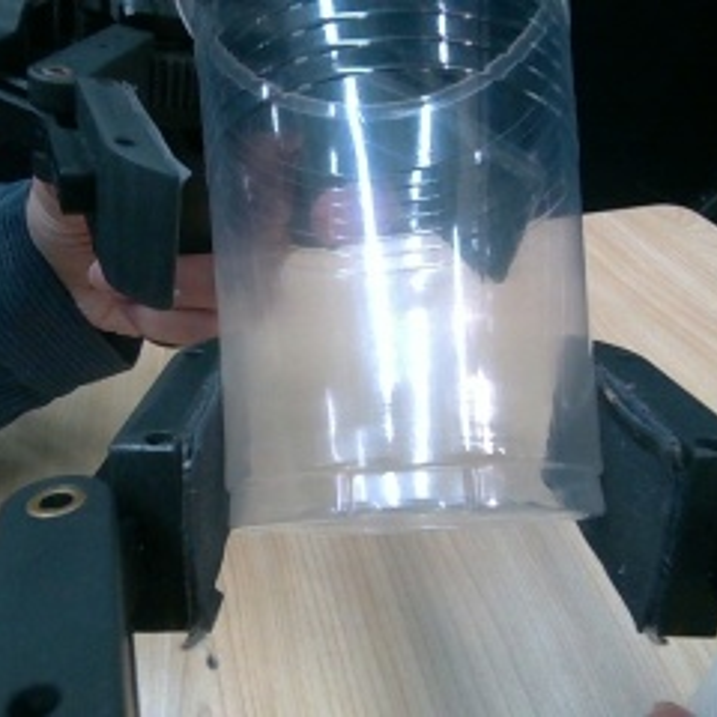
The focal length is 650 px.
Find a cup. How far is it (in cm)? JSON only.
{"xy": [386, 106], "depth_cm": 7.5}
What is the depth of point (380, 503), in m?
0.073
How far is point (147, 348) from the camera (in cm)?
45.6
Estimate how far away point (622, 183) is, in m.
1.374
